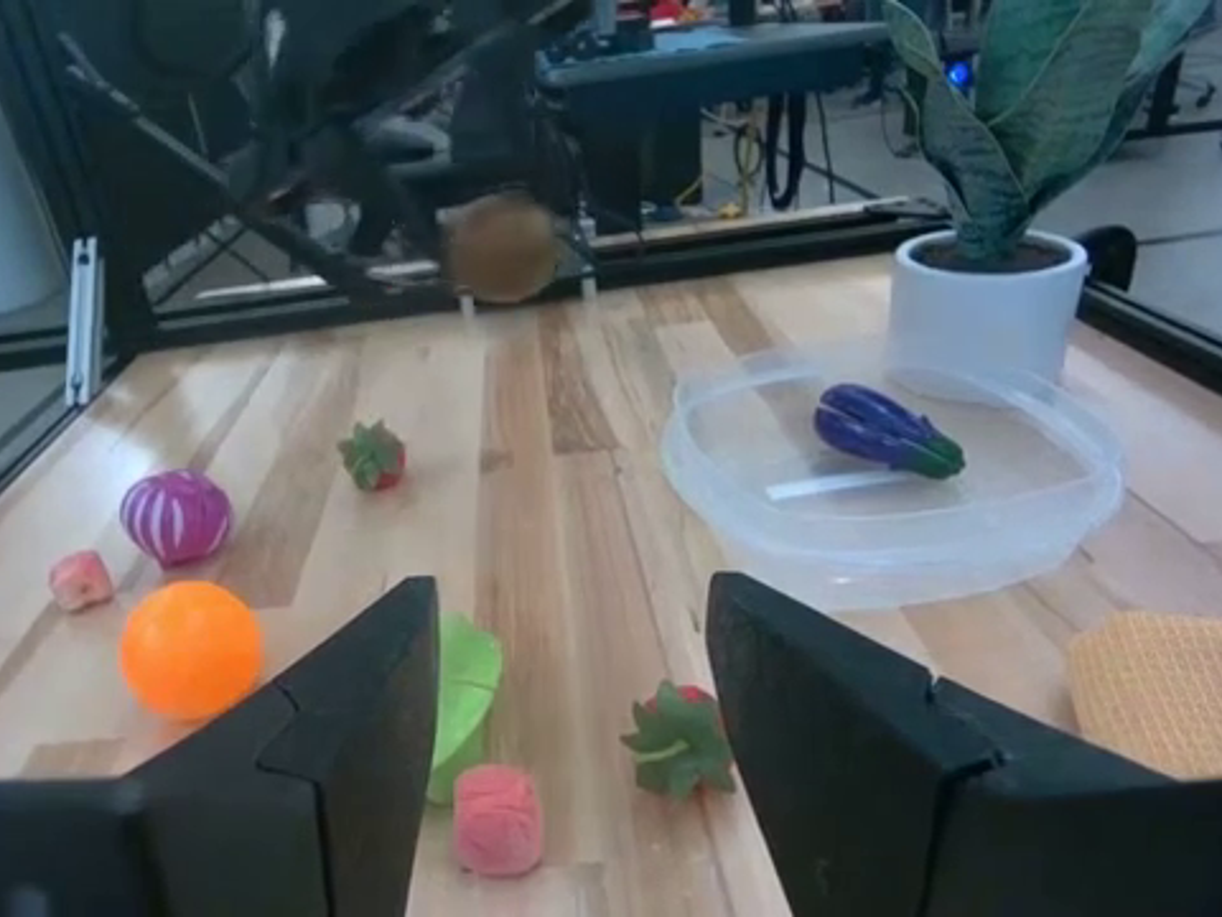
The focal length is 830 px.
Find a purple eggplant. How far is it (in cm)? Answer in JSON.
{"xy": [889, 431], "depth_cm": 39.5}
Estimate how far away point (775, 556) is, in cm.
31.3
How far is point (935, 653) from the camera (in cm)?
30.8
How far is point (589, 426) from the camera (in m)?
0.509
